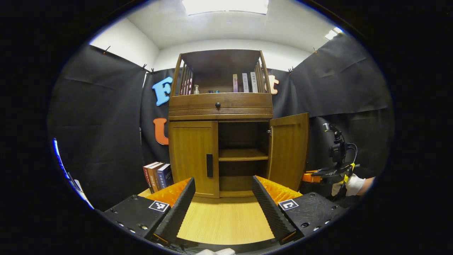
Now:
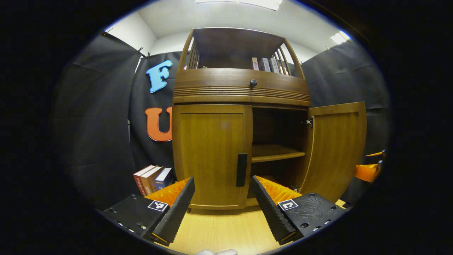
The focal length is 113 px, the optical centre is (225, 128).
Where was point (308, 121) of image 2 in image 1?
[268, 130]
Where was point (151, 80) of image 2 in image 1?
[157, 94]
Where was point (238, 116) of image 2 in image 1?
[208, 129]
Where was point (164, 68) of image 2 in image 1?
[166, 84]
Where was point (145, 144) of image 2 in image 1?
[153, 146]
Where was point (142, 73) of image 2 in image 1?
[149, 88]
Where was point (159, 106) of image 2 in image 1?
[164, 117]
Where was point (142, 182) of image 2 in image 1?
[148, 172]
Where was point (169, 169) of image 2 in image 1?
[168, 164]
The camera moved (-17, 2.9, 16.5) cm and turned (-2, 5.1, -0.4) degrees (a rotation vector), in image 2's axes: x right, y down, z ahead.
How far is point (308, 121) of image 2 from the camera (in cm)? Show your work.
Same point in image 1: (268, 130)
Lens distortion: too large to triangulate
Depth ≈ 36.3 cm
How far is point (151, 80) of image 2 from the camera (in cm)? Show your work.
Same point in image 1: (157, 94)
Lens distortion: too large to triangulate
Depth ≈ 71.7 cm
